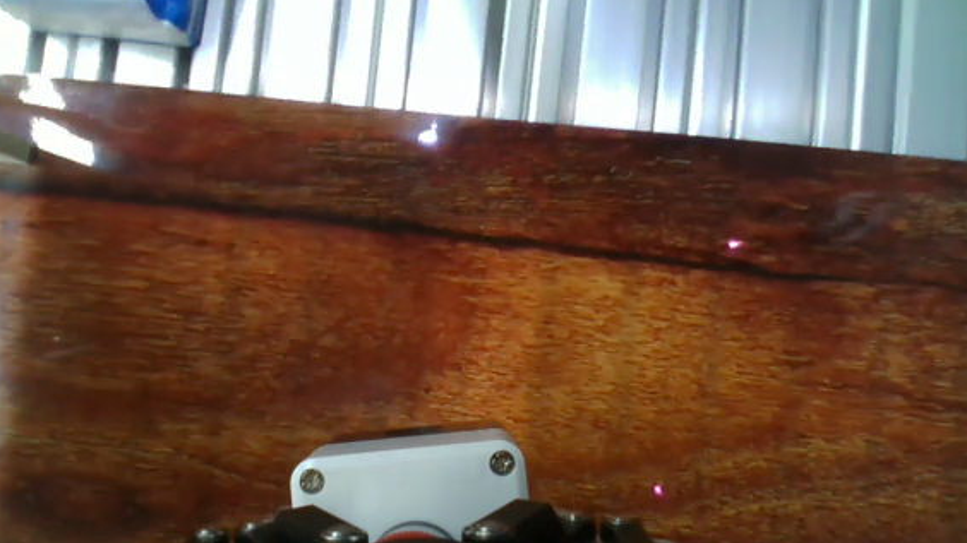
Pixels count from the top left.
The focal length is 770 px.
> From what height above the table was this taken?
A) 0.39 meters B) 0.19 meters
A) 0.39 meters
